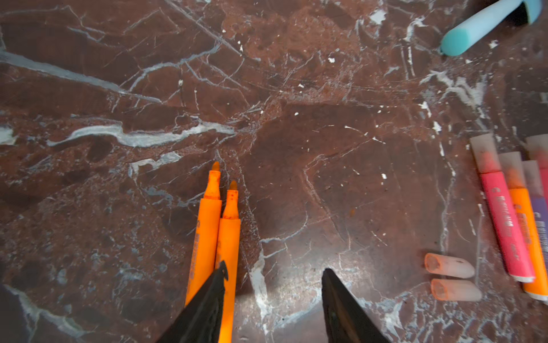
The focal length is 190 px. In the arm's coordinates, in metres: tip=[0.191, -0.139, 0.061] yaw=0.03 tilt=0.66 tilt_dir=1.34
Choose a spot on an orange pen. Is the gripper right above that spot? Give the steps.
Orange pen: pixel (202, 263)
Where the gripper would land: (256, 254)
Gap right in the image ~ -0.038 m
Gap up in the image ~ -0.001 m
Image right, in the arm's axes = (cos(yaw), sin(yaw)) = (cos(0.03), sin(0.03)) = (1.000, 0.030)
Image up, in the arm's axes = (-sin(yaw), cos(yaw)) = (-0.030, 1.000)
Move = gap right * image right + gap up * image up = -0.038 * (1.000, 0.030) + (-0.001) * (-0.030, 1.000) = (-0.038, -0.002) m
Goal = tip + move = (0.191, -0.139) + (-0.038, -0.002) = (0.153, -0.141) m
Length of the move = sqrt((-0.038)**2 + (-0.002)**2) = 0.038 m
Lined up (within 0.02 m)? 0.038 >= 0.02, so no
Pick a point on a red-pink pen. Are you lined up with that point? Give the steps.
Red-pink pen: pixel (501, 218)
Where the gripper would land: (256, 254)
Gap right in the image ~ 0.238 m
Gap up in the image ~ 0.022 m
Image right, in the arm's axes = (cos(yaw), sin(yaw)) = (cos(0.03), sin(0.03)) = (1.000, 0.030)
Image up, in the arm's axes = (-sin(yaw), cos(yaw)) = (-0.030, 1.000)
Move = gap right * image right + gap up * image up = 0.238 * (1.000, 0.030) + 0.022 * (-0.030, 1.000) = (0.237, 0.029) m
Goal = tip + move = (0.191, -0.139) + (0.237, 0.029) = (0.428, -0.110) m
Length of the move = sqrt(0.237**2 + 0.029**2) = 0.239 m
Lined up (within 0.02 m)? 0.239 >= 0.02, so no
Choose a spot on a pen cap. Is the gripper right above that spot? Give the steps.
Pen cap: pixel (484, 149)
Where the gripper would land: (256, 254)
Gap right in the image ~ 0.229 m
Gap up in the image ~ 0.086 m
Image right, in the arm's axes = (cos(yaw), sin(yaw)) = (cos(0.03), sin(0.03)) = (1.000, 0.030)
Image up, in the arm's axes = (-sin(yaw), cos(yaw)) = (-0.030, 1.000)
Move = gap right * image right + gap up * image up = 0.229 * (1.000, 0.030) + 0.086 * (-0.030, 1.000) = (0.226, 0.093) m
Goal = tip + move = (0.191, -0.139) + (0.226, 0.093) = (0.417, -0.046) m
Length of the move = sqrt(0.226**2 + 0.093**2) = 0.244 m
Lined up (within 0.02 m)? 0.244 >= 0.02, so no
